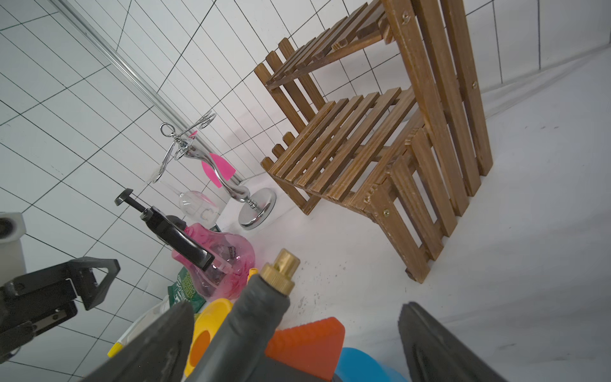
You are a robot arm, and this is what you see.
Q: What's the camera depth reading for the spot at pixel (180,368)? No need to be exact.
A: 3 inches
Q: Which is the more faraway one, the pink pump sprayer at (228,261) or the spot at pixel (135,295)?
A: the spot at pixel (135,295)
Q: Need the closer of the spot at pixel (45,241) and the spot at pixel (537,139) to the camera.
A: the spot at pixel (537,139)
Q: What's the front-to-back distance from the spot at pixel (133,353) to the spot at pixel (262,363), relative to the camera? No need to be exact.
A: 2 inches
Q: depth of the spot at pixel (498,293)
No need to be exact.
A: 9 inches
